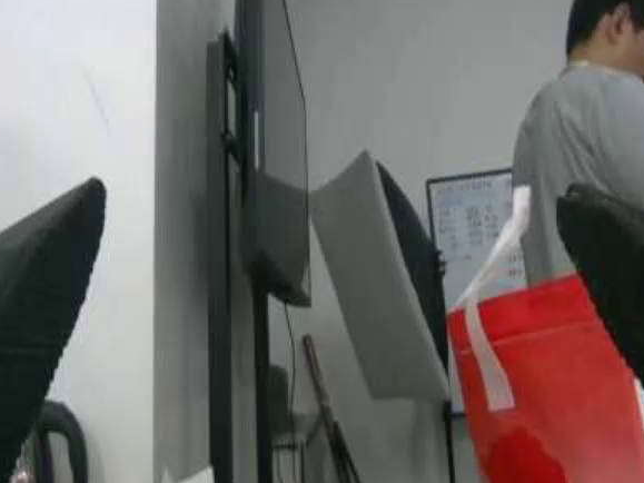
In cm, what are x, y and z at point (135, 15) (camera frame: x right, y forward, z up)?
(-39.7, 110.8, 36.0)

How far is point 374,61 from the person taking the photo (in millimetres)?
3476

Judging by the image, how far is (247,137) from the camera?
100.6 centimetres

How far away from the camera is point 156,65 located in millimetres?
1099

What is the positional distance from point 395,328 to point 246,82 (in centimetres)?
118.6

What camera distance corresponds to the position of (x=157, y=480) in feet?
3.31

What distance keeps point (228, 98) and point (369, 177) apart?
0.71 m

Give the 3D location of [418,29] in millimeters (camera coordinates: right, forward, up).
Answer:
(616, 3466, 1019)

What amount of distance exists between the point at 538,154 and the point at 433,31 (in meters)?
2.38

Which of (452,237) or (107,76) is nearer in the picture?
(107,76)

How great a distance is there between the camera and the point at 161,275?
3.536 ft

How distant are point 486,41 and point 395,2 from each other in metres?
0.61

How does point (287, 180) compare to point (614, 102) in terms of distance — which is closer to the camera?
point (614, 102)

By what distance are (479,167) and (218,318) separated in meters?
2.45

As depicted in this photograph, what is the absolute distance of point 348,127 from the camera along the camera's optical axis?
342.8cm

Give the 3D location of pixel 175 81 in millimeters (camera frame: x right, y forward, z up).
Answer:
(-333, 1195, 270)

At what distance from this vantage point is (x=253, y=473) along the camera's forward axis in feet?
5.11

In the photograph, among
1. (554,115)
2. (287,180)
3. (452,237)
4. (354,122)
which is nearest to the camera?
(554,115)

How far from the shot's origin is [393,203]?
1962mm

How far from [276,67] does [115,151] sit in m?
0.38

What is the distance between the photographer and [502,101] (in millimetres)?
3323

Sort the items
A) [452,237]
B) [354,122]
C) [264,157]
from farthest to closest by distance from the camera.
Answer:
[354,122] > [452,237] > [264,157]
